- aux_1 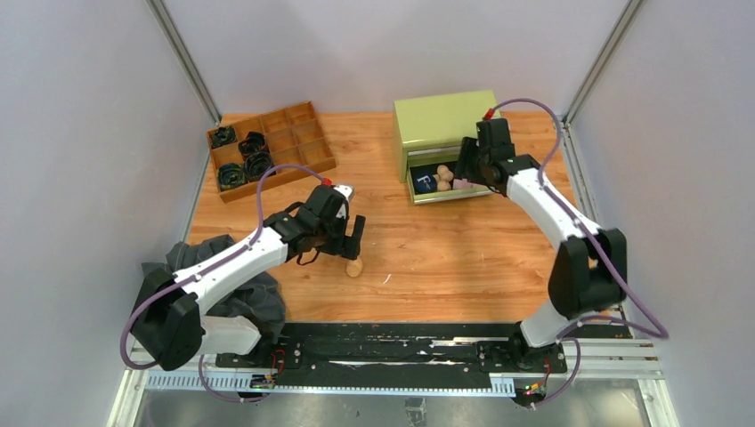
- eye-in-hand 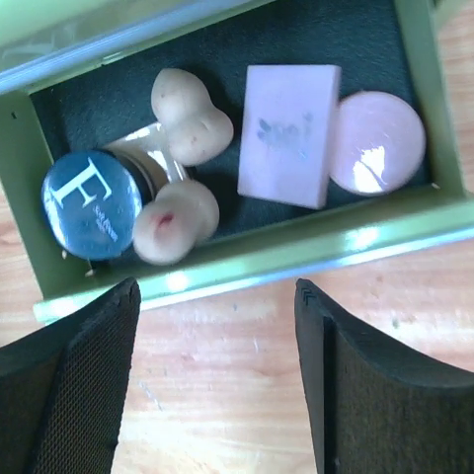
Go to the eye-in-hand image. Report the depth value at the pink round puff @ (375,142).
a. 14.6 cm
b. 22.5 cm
b.
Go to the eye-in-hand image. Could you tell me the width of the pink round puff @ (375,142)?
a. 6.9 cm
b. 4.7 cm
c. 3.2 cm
b.
